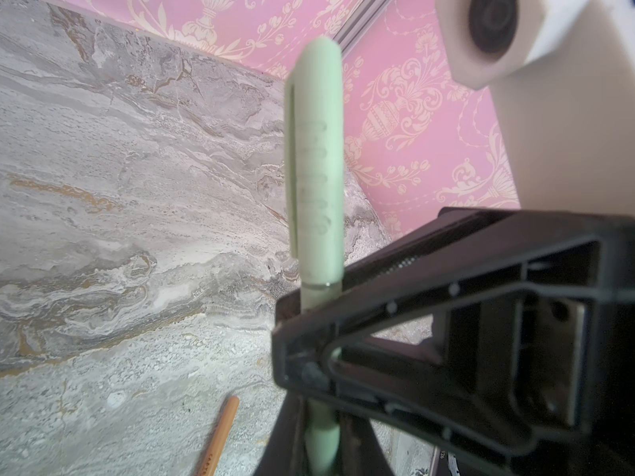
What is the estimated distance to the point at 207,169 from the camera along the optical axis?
1.151 ft

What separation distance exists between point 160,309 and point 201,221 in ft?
0.337

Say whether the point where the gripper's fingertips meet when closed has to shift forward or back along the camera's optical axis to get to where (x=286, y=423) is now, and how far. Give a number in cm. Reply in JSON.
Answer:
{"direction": "back", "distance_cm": 2.5}

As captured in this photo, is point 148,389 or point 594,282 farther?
point 148,389

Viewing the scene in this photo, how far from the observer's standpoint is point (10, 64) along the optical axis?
24.8 centimetres

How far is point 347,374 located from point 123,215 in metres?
0.270

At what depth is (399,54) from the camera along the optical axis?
606 mm

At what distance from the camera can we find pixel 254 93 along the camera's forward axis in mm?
517

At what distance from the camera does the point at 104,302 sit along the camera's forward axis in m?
0.216

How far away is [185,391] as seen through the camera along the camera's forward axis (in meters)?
0.225

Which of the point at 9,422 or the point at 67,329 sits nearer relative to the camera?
the point at 9,422

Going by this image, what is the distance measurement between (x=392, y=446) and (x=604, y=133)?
39.9 cm

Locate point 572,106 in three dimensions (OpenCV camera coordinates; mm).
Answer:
(71, -34, 72)

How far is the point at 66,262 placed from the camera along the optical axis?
211mm

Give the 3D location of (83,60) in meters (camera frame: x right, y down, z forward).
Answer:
(-0.260, -0.186, 0.301)

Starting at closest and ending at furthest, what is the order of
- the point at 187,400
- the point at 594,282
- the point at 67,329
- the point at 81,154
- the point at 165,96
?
1. the point at 594,282
2. the point at 67,329
3. the point at 187,400
4. the point at 81,154
5. the point at 165,96

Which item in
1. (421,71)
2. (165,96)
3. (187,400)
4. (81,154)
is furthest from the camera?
(421,71)

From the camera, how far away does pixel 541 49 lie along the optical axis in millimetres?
69

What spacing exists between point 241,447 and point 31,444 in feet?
0.449

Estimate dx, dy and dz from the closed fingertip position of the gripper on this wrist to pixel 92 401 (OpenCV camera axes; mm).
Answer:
(-156, 55, 91)

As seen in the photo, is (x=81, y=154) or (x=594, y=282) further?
(x=81, y=154)

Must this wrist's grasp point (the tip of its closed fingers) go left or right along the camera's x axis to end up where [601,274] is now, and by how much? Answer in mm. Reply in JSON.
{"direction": "right", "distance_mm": 56}

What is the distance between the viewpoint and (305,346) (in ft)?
0.227

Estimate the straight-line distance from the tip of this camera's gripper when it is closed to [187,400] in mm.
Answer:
184

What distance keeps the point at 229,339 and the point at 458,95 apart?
0.623 metres

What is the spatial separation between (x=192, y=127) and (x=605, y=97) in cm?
40.1

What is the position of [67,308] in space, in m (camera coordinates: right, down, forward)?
(-0.182, 0.048, 0.200)
